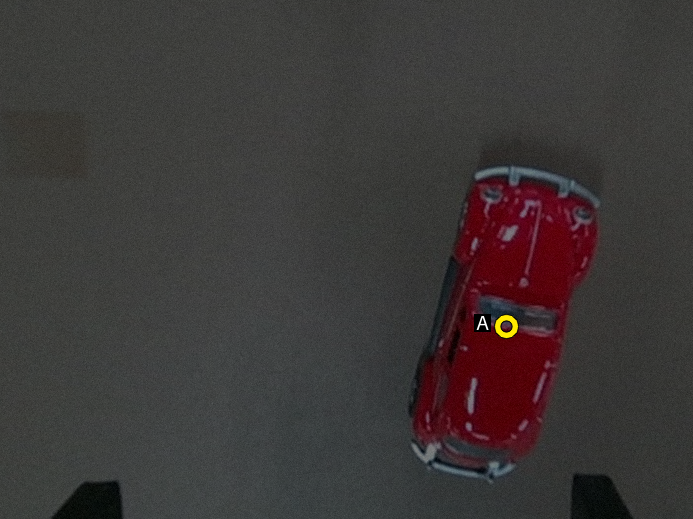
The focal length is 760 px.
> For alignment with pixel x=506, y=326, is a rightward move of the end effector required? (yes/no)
yes
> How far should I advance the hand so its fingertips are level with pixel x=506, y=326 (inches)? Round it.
3 inches
